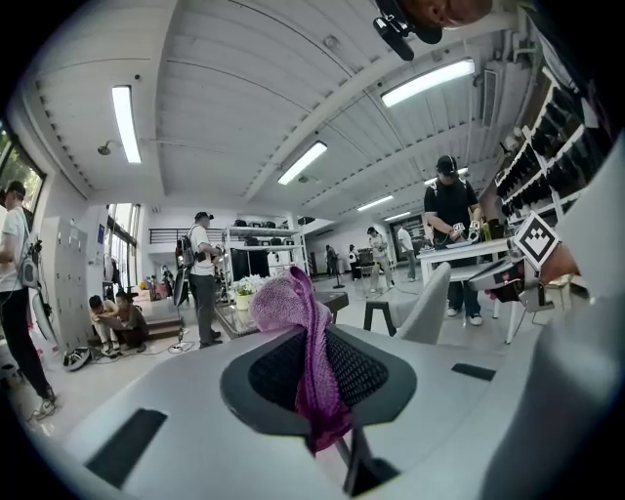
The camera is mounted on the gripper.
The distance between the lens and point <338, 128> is 1.94 m.
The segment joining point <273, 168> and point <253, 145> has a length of 0.57 m.
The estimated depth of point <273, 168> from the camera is 2.49 m.
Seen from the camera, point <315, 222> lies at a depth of 5.14 m.
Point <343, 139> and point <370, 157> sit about 0.90 m from each other.
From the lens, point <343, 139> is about 2.19 m away.
